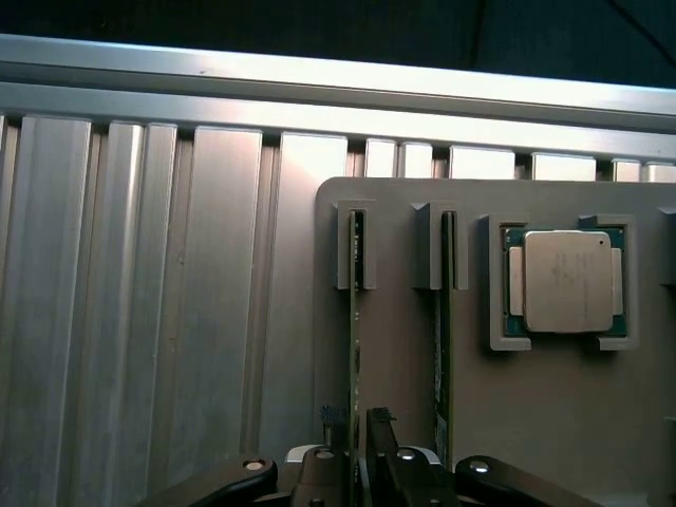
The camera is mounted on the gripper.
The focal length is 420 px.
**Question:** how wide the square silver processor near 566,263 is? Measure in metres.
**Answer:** About 0.038 metres.

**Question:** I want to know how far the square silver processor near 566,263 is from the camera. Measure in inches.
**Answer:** About 6.8 inches.

